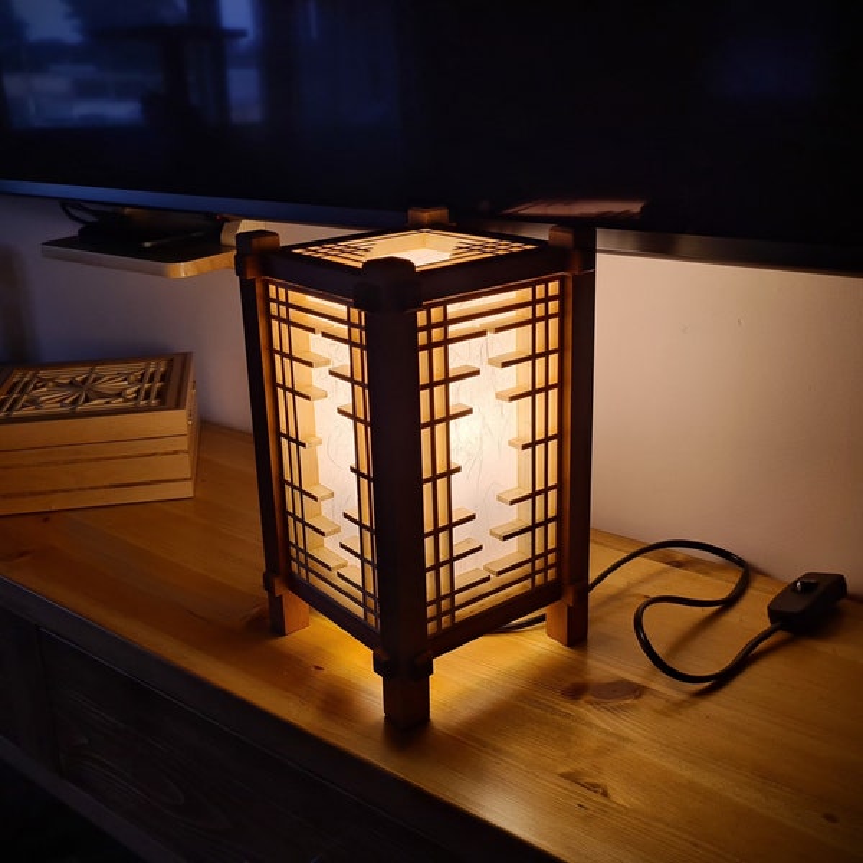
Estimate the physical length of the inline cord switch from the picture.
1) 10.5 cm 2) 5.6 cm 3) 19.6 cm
2)
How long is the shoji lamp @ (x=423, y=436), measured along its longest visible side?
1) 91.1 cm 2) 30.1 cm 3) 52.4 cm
2)
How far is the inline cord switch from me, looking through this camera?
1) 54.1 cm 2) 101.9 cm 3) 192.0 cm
2)
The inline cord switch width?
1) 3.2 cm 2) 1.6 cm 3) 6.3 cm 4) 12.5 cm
1)
